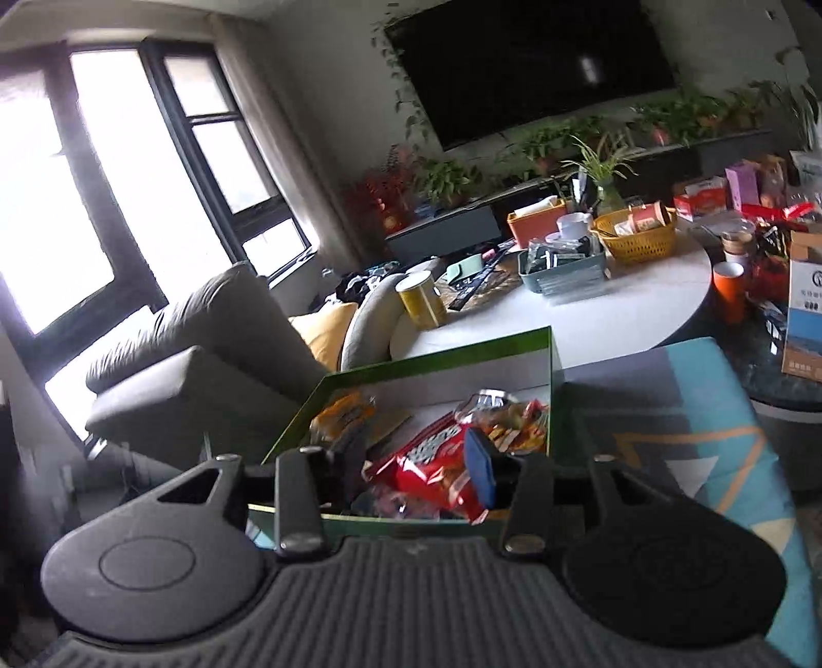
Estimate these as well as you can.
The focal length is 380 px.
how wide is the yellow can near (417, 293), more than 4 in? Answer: no
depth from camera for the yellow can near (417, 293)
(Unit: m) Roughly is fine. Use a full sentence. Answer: The camera is separated from the yellow can near (417, 293) by 0.84 m.
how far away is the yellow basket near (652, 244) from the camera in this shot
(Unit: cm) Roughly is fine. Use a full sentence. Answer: The distance between the lens and the yellow basket near (652, 244) is 66 cm.
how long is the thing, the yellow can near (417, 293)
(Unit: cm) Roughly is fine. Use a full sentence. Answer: Lengthwise, the yellow can near (417, 293) comes in at around 14 cm.
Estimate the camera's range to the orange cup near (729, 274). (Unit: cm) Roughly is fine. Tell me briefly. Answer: The orange cup near (729, 274) sits 52 cm from the camera.
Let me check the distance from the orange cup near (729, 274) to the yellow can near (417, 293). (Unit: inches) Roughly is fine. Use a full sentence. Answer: The real-world distance between the orange cup near (729, 274) and the yellow can near (417, 293) is approximately 26 in.
